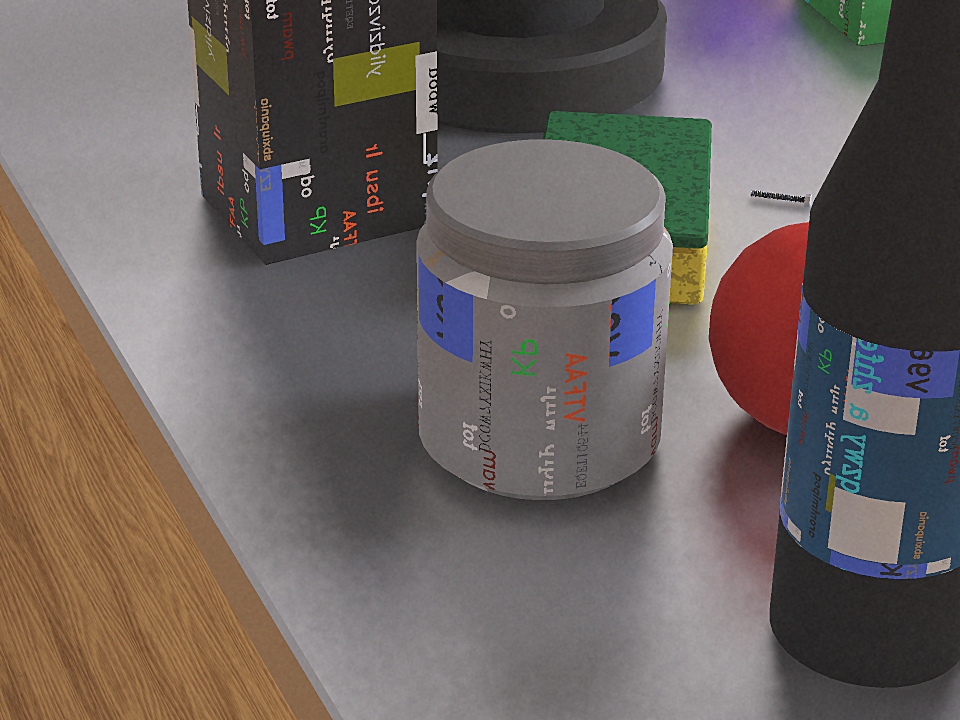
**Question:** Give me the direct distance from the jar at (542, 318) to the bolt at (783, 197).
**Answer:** Approx. 258 mm.

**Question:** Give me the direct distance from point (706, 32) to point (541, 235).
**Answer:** Approx. 423 mm.

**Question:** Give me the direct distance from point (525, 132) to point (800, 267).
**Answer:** Approx. 270 mm.

